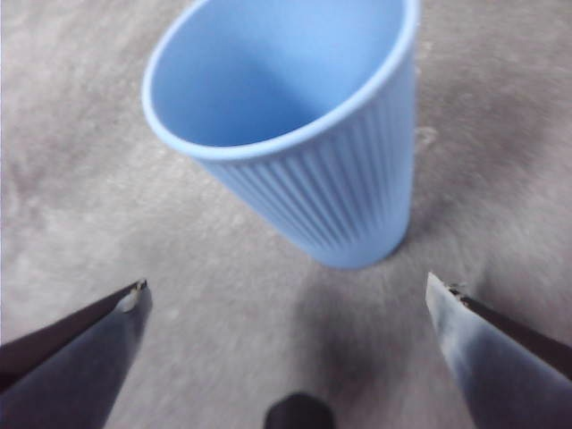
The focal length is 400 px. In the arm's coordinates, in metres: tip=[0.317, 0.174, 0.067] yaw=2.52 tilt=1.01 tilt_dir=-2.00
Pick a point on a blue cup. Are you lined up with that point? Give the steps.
Blue cup: pixel (287, 96)
Where the gripper would land if lowered vertically: (327, 339)
Offset right in the image ~ 0.001 m
Offset up in the image ~ 0.084 m
Image right, in the arm's axes = (cos(yaw), sin(yaw)) = (cos(2.52), sin(2.52)) = (-0.813, 0.582)
Image up, in the arm's axes = (-sin(yaw), cos(yaw)) = (-0.582, -0.813)
Move = offset right * image right + offset up * image up = 0.001 * (-0.813, 0.582) + 0.084 * (-0.582, -0.813) = (-0.050, -0.068) m
Goal = tip + move = (0.317, 0.174) + (-0.050, -0.068) = (0.267, 0.106) m
Distance to move = sqrt((-0.050)**2 + (-0.068)**2) = 0.084 m
Lined up (within 0.02 m)? 0.084 >= 0.02, so no
